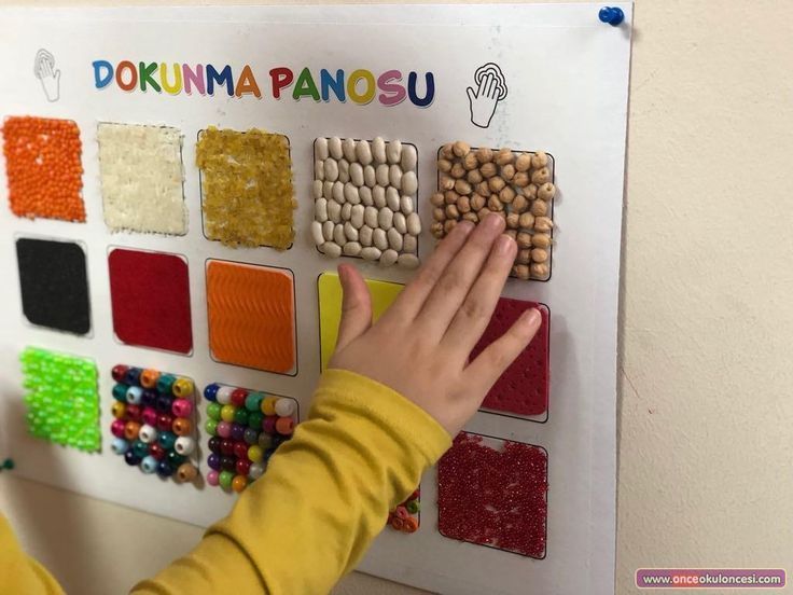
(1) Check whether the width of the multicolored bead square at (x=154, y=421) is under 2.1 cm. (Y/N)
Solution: N
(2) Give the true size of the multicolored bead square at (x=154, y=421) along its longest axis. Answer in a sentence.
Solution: I'd guess 6.7 cm.
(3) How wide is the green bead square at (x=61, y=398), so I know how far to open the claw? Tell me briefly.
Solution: About 4.4 cm, judging by the image.
